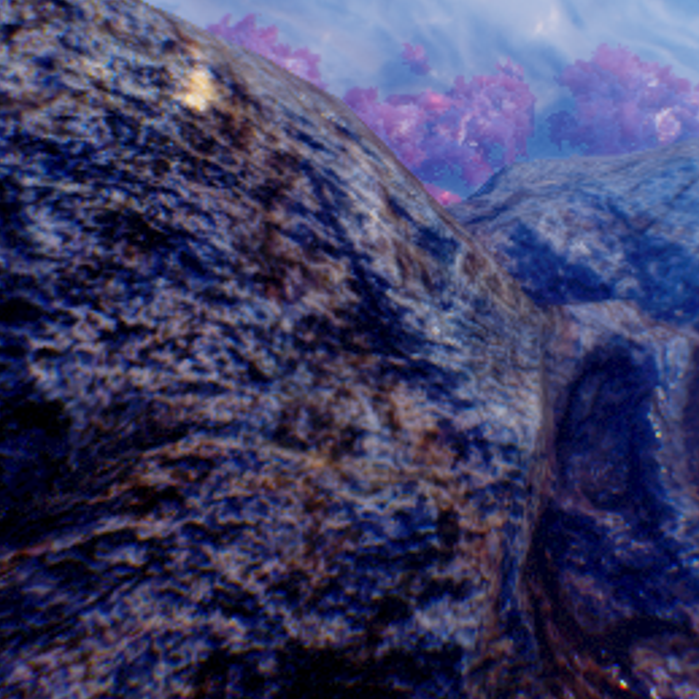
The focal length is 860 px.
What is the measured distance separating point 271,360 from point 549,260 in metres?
2.92

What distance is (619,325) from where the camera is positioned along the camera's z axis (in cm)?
393

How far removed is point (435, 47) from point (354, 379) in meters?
8.79

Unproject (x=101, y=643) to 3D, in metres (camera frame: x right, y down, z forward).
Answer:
(-0.42, 0.50, 1.83)

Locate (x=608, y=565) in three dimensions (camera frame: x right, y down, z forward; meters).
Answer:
(1.04, 0.83, 3.53)

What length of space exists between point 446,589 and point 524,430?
50cm

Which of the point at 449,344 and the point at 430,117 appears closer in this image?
the point at 449,344

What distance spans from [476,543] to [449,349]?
56 cm

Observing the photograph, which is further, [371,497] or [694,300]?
[694,300]

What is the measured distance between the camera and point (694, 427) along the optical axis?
421 cm

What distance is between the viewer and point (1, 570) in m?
1.88

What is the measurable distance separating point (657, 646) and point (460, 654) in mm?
1277

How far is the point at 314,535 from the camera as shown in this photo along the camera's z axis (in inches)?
83.9

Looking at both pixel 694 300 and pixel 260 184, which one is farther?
pixel 694 300

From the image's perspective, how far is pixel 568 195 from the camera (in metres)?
5.19

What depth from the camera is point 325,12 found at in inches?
391

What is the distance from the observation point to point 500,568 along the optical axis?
8.24ft

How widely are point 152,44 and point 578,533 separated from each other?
252cm

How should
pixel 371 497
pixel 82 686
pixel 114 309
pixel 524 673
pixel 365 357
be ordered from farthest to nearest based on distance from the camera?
pixel 524 673
pixel 365 357
pixel 371 497
pixel 114 309
pixel 82 686

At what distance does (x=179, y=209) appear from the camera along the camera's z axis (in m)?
2.09

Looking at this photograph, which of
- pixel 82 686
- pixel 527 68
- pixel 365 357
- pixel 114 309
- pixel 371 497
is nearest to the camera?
pixel 82 686

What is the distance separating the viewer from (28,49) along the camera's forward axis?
76.1 inches

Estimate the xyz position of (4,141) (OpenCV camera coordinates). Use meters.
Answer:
(-0.69, -0.44, 1.87)
